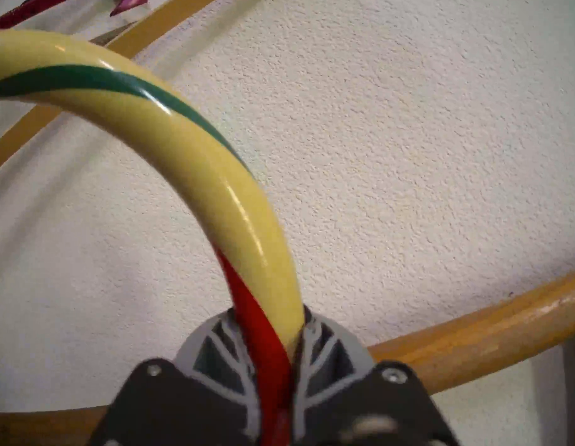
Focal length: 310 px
> From this vantage point, how far off is pixel [184, 137] in mm?
84mm
> Let me know how far beyond the stick at pixel [179, 129] pixel [482, 271] sits along the viewing direction. Measure in mm.
132mm
> Compute the norm of the vector from pixel [184, 137] to pixel [482, 271]. Measure in mm.
224mm
> Which is closer to the camera if you compare pixel [166, 259] and pixel [225, 149]?
pixel [225, 149]
> From where this photo was taken, how far away is pixel [234, 49] in mm?
264mm
> What's the 3D distance the stick at pixel [179, 129] to pixel [29, 361] in mm?
392mm
> Depth reading at pixel [29, 361] in mm?
297mm
